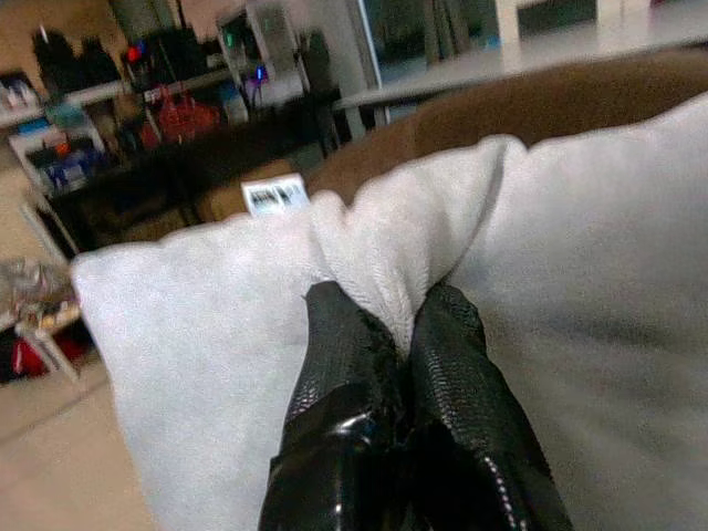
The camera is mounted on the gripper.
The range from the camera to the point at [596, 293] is 10.1 cm.
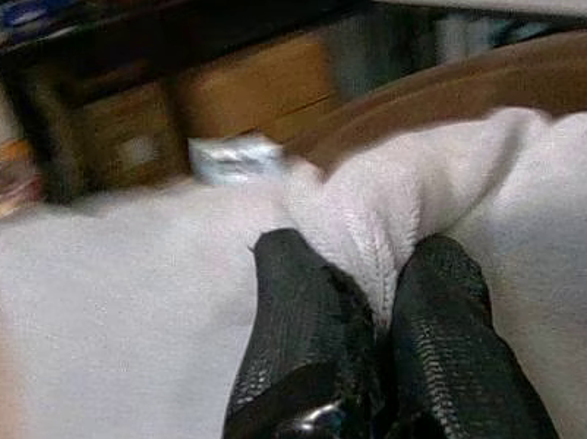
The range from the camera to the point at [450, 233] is 9.8 cm.
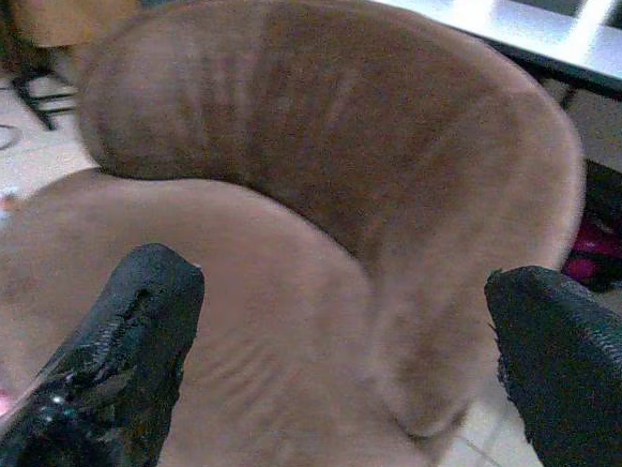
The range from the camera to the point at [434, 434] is 52.6 cm.
